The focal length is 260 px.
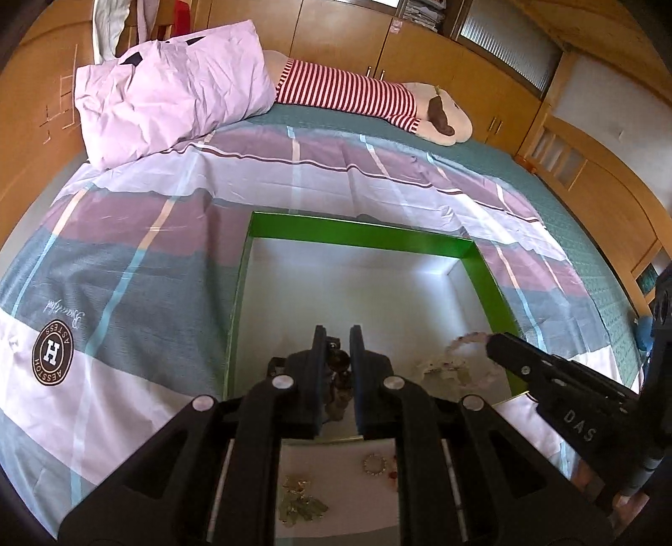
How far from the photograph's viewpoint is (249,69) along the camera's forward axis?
0.492 meters

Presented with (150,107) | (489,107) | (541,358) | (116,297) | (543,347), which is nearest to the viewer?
(541,358)

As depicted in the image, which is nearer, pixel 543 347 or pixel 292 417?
pixel 292 417

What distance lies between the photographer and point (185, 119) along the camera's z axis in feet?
1.325

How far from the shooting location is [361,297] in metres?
0.298

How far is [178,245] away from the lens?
0.923 ft

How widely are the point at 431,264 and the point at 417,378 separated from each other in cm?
16.4

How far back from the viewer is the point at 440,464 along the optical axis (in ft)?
0.148

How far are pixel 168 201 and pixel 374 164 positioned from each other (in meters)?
0.427

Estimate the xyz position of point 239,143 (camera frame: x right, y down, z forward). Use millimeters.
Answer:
(-207, -277, 480)

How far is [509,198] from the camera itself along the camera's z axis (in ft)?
2.091

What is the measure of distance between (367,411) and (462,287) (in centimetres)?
30.1

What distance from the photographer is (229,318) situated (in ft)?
0.798

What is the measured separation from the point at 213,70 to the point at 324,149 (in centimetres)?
35.9

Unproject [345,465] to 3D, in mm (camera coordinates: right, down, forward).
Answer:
(8, 166, 178)

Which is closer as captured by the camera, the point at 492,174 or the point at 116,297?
the point at 116,297

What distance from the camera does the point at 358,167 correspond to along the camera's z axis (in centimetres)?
50.8

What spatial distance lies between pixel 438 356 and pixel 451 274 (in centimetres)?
16.0

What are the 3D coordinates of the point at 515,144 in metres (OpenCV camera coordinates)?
(1.129, -0.803, 1.190)

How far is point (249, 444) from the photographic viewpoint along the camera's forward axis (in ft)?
0.171

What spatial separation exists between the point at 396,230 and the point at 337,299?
0.334ft

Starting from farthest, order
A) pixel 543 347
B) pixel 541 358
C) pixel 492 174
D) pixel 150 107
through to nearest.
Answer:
pixel 492 174
pixel 150 107
pixel 543 347
pixel 541 358

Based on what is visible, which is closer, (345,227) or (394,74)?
(345,227)
